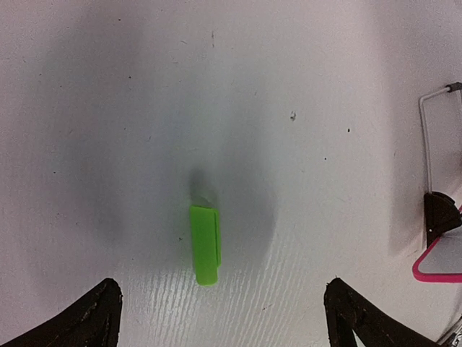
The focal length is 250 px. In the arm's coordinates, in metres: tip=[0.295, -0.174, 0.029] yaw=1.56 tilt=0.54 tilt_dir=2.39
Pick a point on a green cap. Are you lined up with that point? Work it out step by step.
Green cap: at (204, 217)
Where the gripper would land: (207, 269)
Gap right in the picture ≈ 0.000 m
Gap up in the picture ≈ 0.028 m
Picture right, in the arm's axes = (cos(yaw), sin(yaw)) = (cos(1.56), sin(1.56)) = (0.011, 1.000)
Picture up, in the arm's axes = (-sin(yaw), cos(yaw)) = (-1.000, 0.011)
Move = gap right × picture right + gap up × picture up = 0.000 × (0.011, 1.000) + 0.028 × (-1.000, 0.011) = (-0.028, 0.000) m
New position = tip + move = (0.295, -0.174) + (-0.028, 0.000) = (0.267, -0.174) m
Length of the move = √((-0.028)² + 0.000²) = 0.028 m
Lined up (within 0.02 m)? 0.028 ≥ 0.02, so no
